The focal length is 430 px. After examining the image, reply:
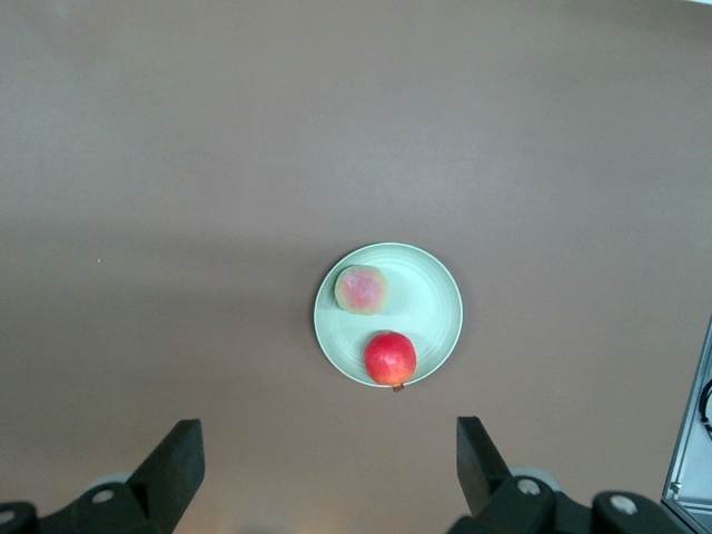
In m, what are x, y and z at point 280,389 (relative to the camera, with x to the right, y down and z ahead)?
(-0.125, 0.194, 0.689)

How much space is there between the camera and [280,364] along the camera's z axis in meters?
0.683

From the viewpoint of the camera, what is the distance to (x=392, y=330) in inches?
26.37

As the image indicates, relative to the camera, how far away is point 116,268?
65.5 cm

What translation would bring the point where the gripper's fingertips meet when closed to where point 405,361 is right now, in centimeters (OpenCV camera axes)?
(7.8, 7.3, 45.6)

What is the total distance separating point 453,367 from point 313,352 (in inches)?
8.86

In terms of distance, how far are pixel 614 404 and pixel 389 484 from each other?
0.395 m

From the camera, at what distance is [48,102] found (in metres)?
0.619

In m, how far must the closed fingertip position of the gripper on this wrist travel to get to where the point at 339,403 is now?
0.554

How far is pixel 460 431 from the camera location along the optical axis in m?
0.142

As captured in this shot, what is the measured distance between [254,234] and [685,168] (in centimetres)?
66.5

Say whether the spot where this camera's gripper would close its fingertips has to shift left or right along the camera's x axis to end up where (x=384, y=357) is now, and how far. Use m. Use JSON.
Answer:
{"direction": "right", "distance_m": 0.047}

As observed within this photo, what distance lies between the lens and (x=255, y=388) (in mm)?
688

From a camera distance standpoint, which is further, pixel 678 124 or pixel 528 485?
pixel 678 124

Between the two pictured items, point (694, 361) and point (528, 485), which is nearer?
point (528, 485)

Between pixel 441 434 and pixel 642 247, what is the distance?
43.5 centimetres

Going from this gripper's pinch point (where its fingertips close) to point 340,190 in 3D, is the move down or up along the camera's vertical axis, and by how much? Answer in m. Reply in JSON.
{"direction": "up", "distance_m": 0.176}

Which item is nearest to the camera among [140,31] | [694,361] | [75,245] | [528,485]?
[528,485]

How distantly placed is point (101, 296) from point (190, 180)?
22.9cm

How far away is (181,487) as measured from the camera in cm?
13.0

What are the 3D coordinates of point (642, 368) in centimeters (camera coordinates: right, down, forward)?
(46.3, 16.3, 69.6)

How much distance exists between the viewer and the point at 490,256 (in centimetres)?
66.4

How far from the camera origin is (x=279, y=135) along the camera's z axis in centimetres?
63.2

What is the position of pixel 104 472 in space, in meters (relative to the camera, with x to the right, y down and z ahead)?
(-0.420, 0.336, 0.703)

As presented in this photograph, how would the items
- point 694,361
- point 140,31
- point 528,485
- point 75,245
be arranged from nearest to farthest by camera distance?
1. point 528,485
2. point 140,31
3. point 75,245
4. point 694,361

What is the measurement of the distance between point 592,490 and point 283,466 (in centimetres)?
52.5

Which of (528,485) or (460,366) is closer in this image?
(528,485)
